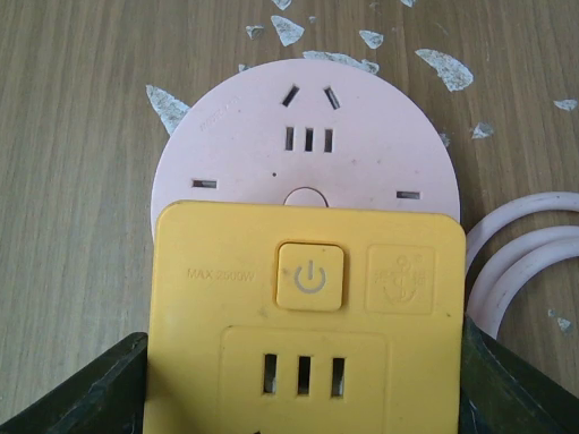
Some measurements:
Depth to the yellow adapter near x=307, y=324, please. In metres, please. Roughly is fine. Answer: I'd say 0.08 metres.
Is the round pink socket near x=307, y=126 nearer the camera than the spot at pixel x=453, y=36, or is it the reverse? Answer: The round pink socket near x=307, y=126 sits closer.
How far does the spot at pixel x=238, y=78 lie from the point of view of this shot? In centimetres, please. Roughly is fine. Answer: 15 centimetres from the camera.
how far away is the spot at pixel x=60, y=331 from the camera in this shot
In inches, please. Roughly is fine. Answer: That's 7 inches.
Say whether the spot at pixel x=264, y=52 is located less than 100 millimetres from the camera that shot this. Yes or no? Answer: No.
